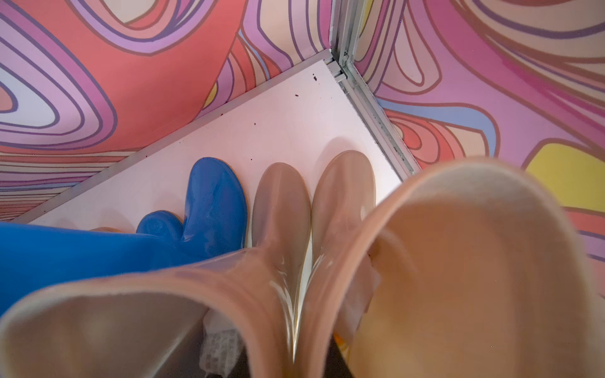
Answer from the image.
the spot at column 228, row 214 further than 500 mm from cam
Answer:
no
What's the spatial distance between the spot at column 228, row 214 and the spot at column 96, row 26? In millimetres, please.
Answer:
243
How far apart are the spot at column 105, row 115 and the spot at column 193, row 91 in real space, point to point? In millimetres, please.
Answer:
130
